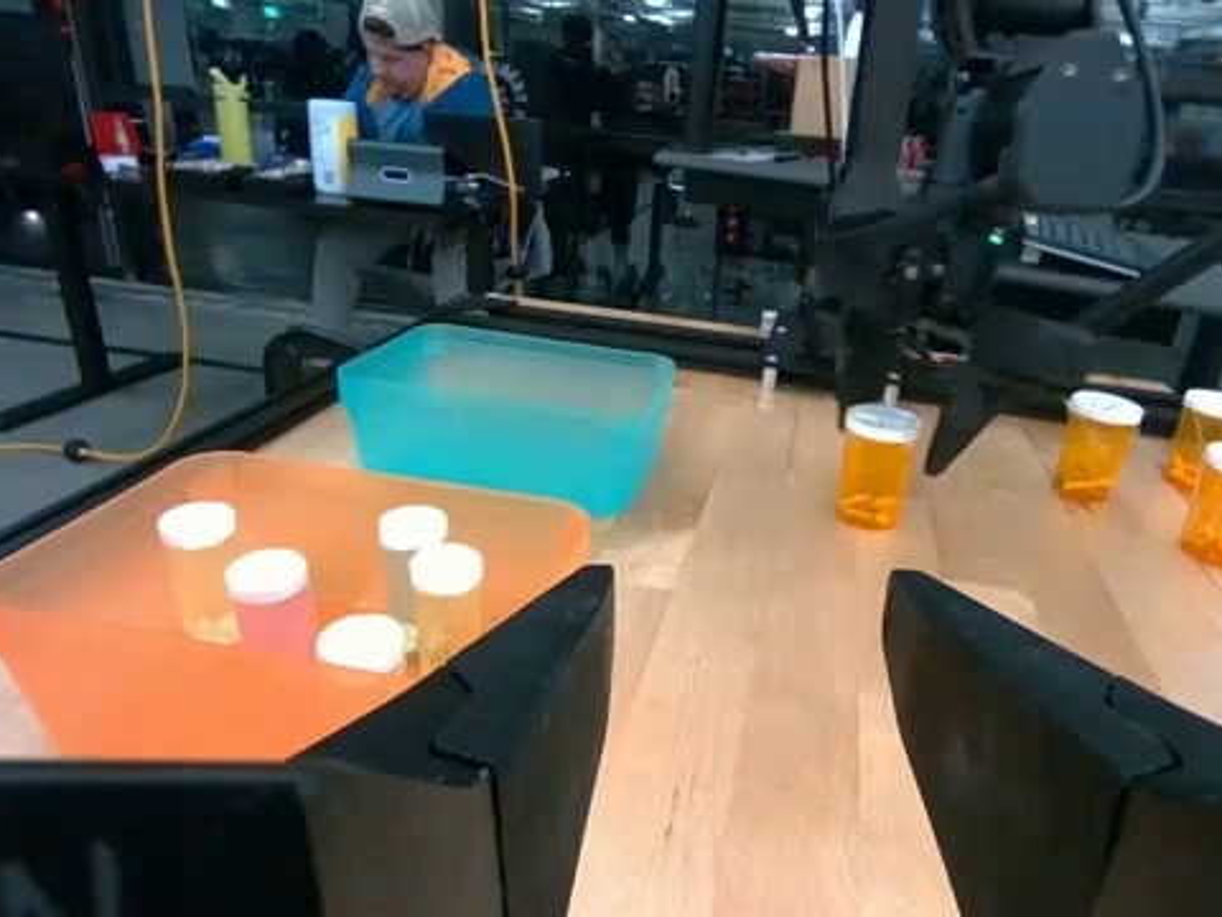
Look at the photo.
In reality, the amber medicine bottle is 1.6 in wide.
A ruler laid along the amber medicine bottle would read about 3.0 in.
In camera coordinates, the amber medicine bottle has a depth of 19.1 in.
